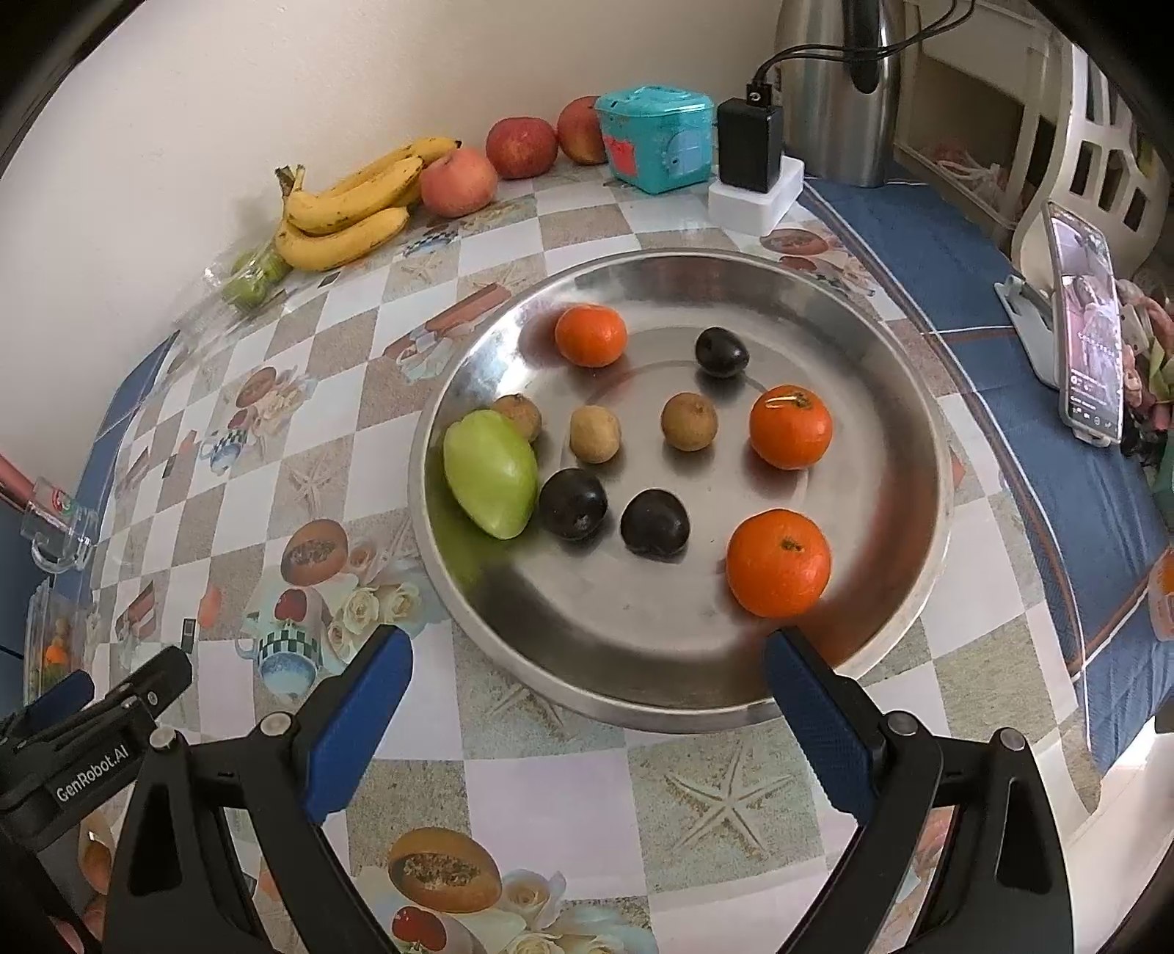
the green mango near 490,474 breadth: 3.8 cm.
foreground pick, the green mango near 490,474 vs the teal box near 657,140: The green mango.
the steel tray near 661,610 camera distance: 17.3 cm.
